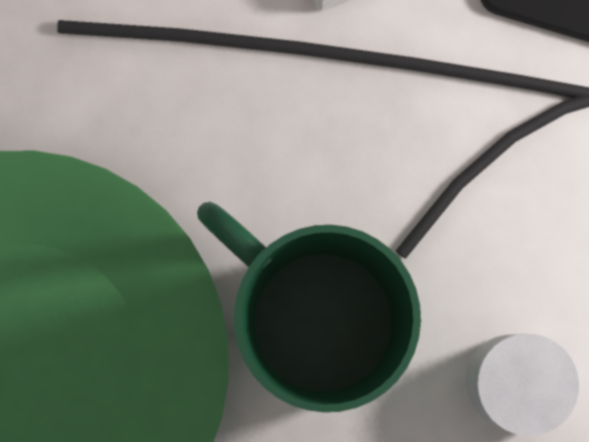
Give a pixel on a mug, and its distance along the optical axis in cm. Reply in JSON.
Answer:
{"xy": [320, 313], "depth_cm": 51.6}

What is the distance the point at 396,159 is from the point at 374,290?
6.5cm

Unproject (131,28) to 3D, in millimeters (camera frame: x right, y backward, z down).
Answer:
(-79, -530, -94)

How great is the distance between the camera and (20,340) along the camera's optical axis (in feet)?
1.693

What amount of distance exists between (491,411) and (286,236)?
0.448 ft

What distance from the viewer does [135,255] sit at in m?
0.513

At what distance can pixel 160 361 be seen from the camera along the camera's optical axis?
1.674 feet

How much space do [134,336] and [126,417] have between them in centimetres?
3.8

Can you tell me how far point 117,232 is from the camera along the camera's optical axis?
1.684ft

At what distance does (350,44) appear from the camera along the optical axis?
0.534 metres

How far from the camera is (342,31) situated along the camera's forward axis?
53.5 centimetres

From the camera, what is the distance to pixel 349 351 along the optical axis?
514 millimetres

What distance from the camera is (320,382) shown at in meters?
0.512

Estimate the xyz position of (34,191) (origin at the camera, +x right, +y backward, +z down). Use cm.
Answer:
(-12.3, -51.4, -1.4)

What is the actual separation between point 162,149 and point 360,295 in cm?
12.0

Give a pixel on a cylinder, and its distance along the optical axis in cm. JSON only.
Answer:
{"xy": [522, 383], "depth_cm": 47.9}
